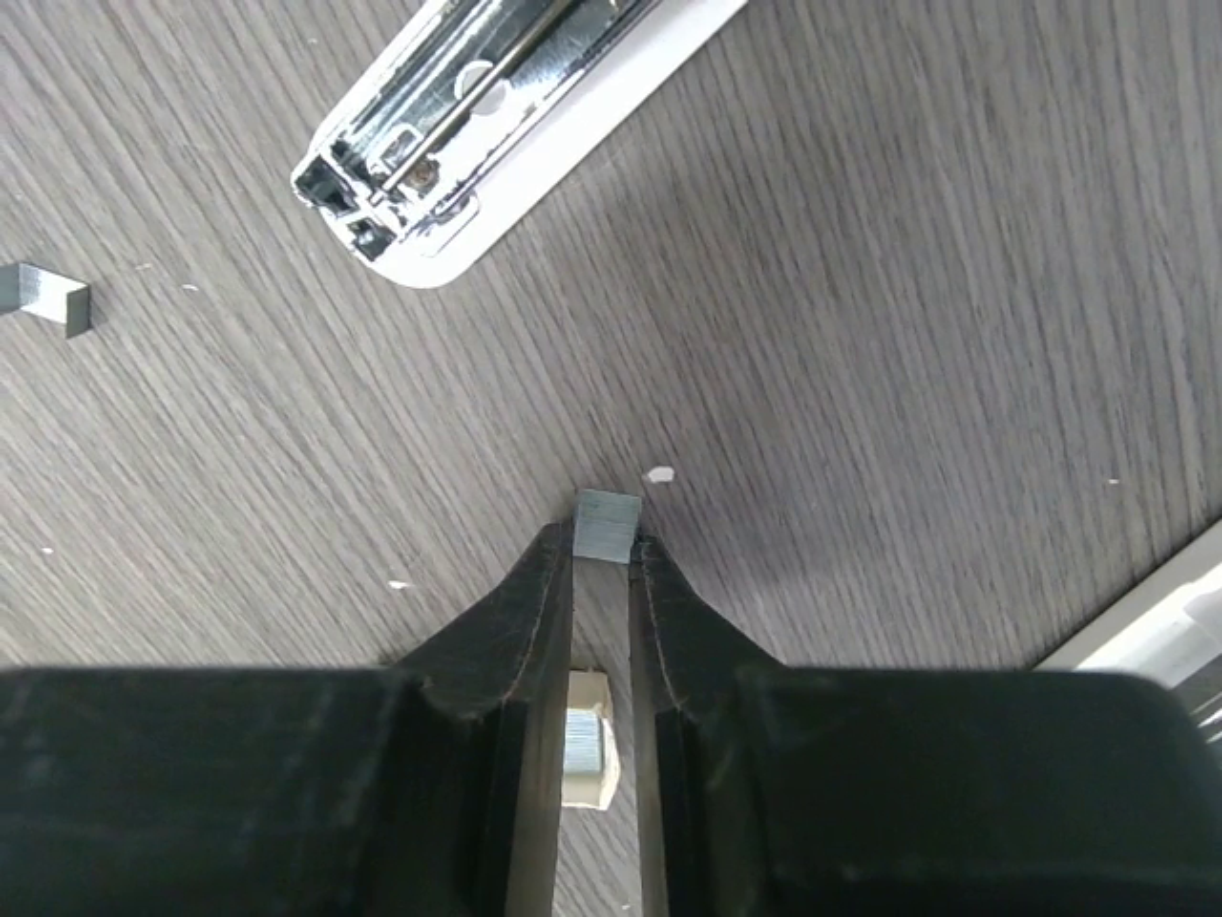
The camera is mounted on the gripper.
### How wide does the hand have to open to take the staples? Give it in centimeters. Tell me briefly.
Roughly 1.2 cm.

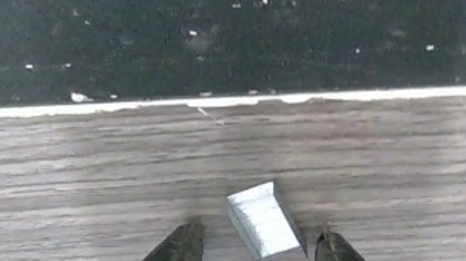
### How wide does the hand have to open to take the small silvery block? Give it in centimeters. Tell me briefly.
Roughly 1.3 cm.

